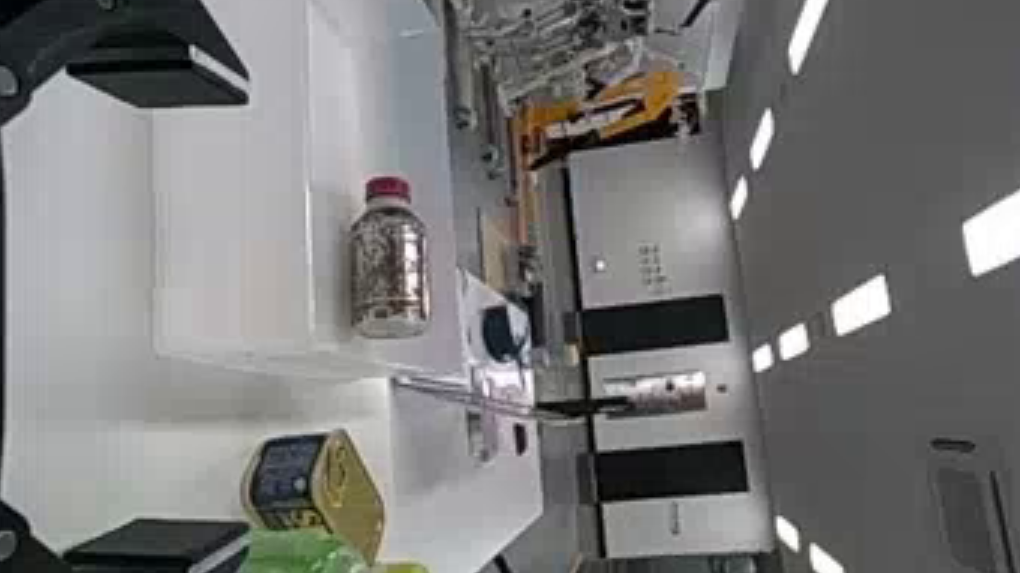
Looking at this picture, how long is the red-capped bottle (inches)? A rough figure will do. 5
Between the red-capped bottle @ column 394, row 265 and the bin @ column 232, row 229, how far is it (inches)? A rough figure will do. 7
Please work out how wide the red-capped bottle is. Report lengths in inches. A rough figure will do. 2
